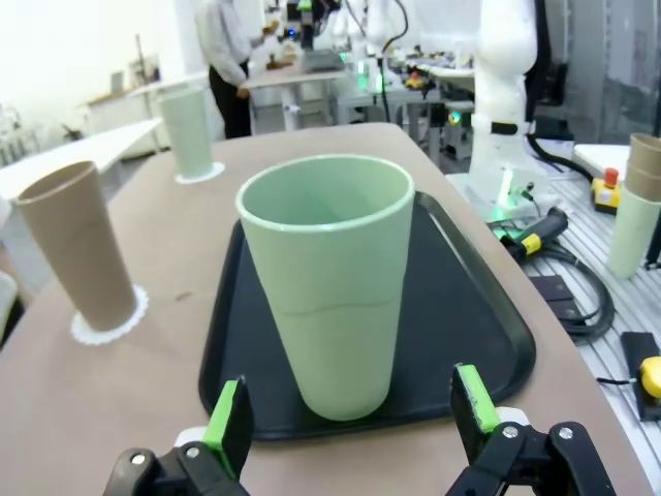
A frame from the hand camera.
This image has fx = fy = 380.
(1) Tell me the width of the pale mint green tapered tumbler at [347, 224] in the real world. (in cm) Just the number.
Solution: 7.0
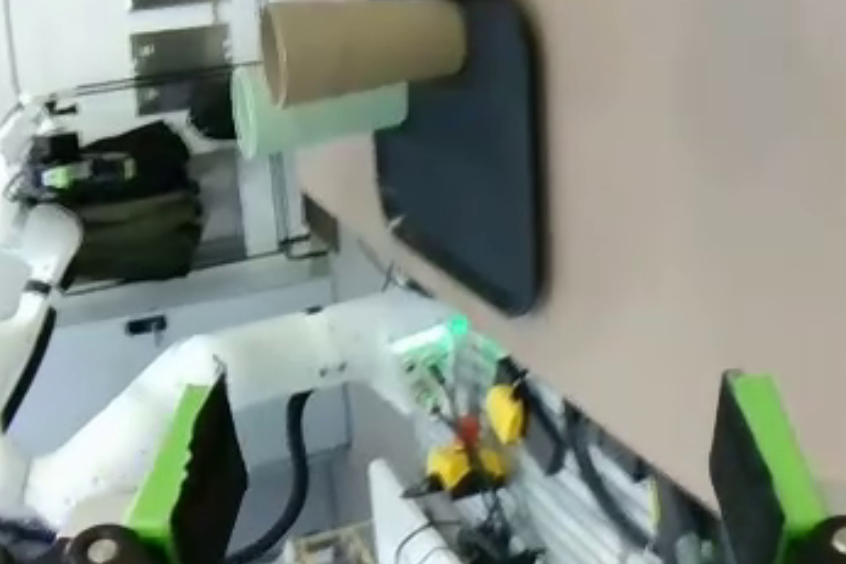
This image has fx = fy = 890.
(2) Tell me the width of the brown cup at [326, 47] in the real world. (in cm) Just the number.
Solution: 7.1
